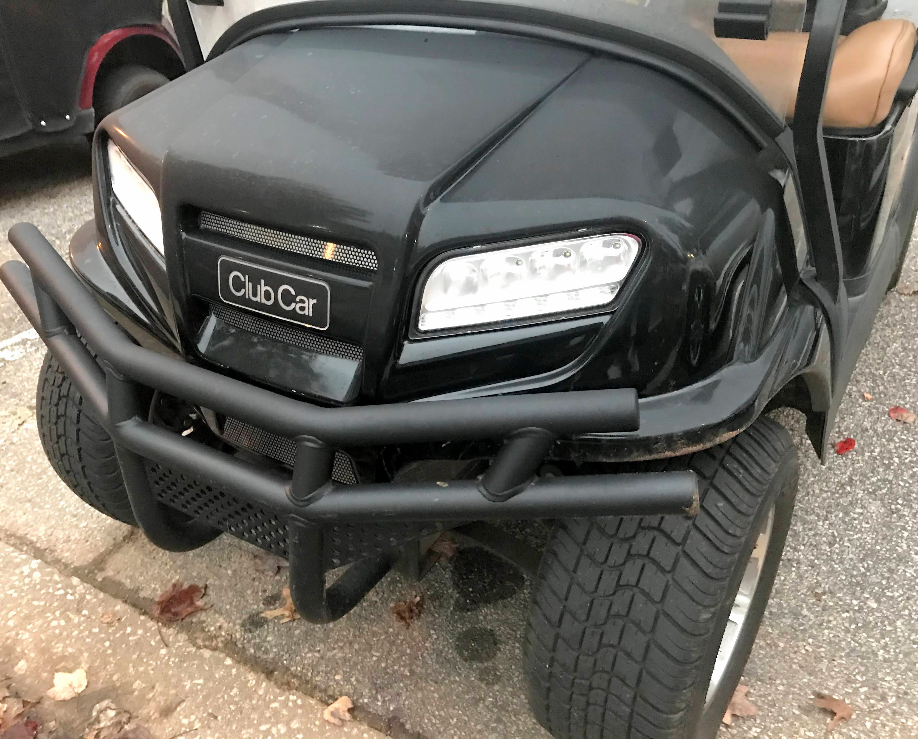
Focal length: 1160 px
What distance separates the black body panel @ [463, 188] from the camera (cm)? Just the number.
146

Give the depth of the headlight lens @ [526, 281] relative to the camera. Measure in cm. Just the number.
146

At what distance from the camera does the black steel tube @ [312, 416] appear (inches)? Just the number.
56

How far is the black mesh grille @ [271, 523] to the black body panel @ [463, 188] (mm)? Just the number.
538

